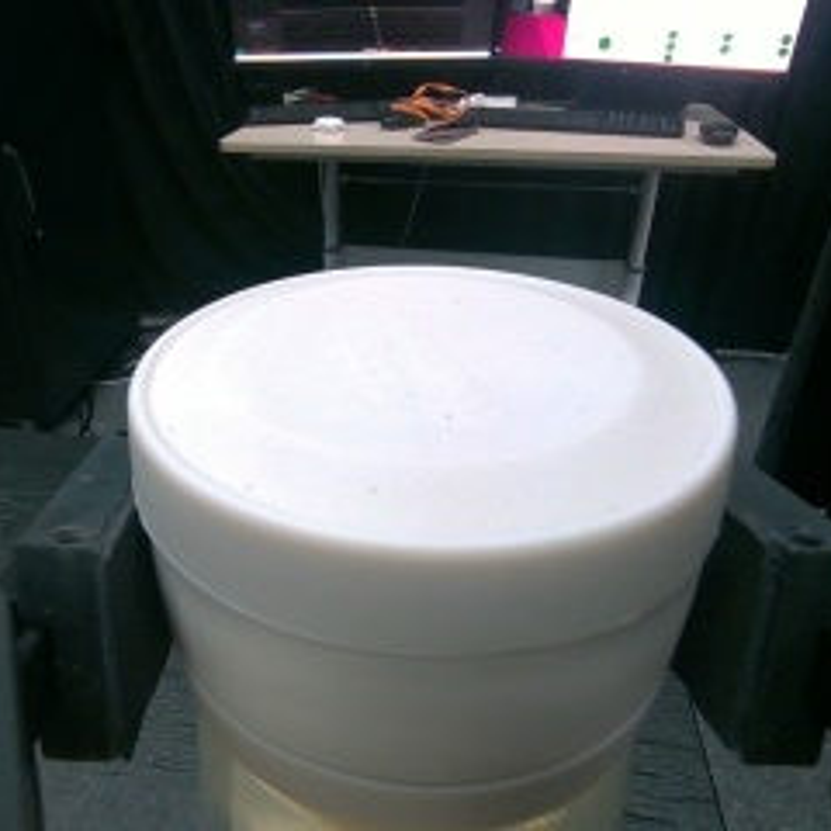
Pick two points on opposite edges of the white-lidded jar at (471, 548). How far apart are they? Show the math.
Actual size ≈ 5.0 cm
Edge pixels: (154, 548), (708, 548)
Apparent size = 708 − 154 = 554 px
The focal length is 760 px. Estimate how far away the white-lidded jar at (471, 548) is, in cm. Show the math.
Depth = focal length × actual size ÷ apparent size = 760 × 5.0 ÷ 554 = 6.9 cm
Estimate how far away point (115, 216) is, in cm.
207.1
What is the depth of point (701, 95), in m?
1.464
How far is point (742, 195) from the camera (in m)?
1.863
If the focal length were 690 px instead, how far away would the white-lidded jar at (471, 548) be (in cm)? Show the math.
Depth = focal length × actual size ÷ apparent size = 690 × 5.0 ÷ 554 = 6.2 cm
